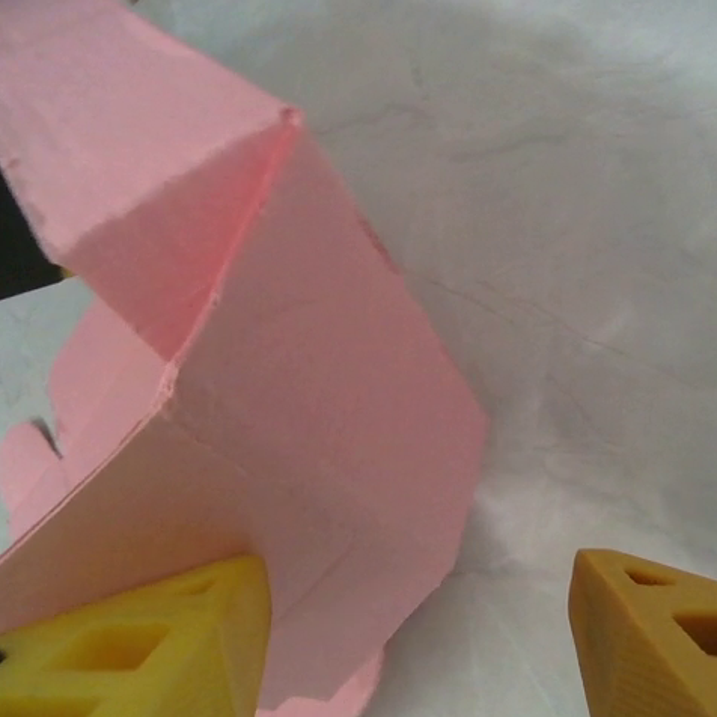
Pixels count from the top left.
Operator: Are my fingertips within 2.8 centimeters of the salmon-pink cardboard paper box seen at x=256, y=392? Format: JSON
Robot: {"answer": false}
